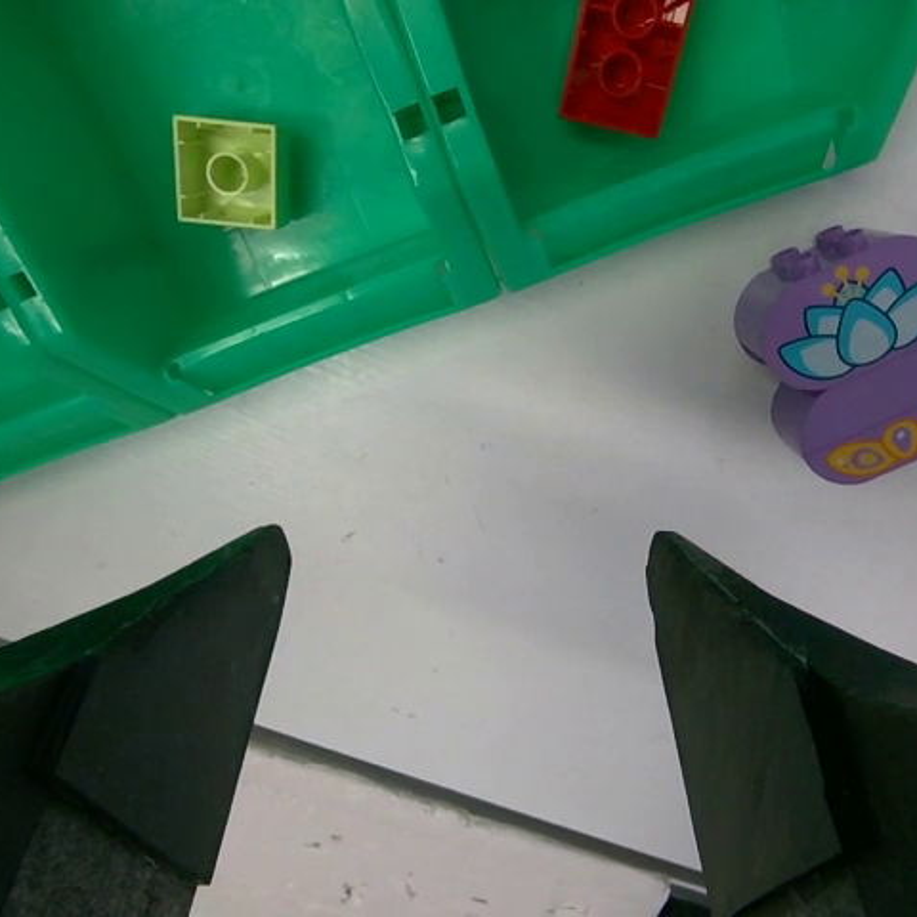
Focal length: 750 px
L/R of the square yellow-green brick near (228, 167) w.r.t. gripper: left
fingertip-to-bright green plastic compartment tray near (48, 316) lateral offset: 11.3 cm to the left
the square yellow-green brick near (228, 167) distance along gripper axis: 14.3 cm
forward reach from the gripper tips to the bright green plastic compartment tray near (48, 316): 7.3 cm
